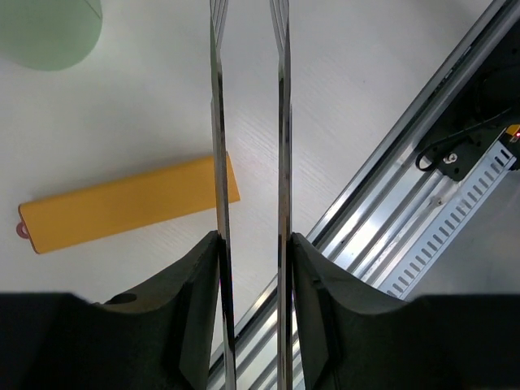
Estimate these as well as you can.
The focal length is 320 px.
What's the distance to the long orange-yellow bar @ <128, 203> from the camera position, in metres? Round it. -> The camera is 0.30 m from the long orange-yellow bar @ <128, 203>.
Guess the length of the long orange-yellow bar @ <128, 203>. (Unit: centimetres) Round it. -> It's 18 cm long.
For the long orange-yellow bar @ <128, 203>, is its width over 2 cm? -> yes
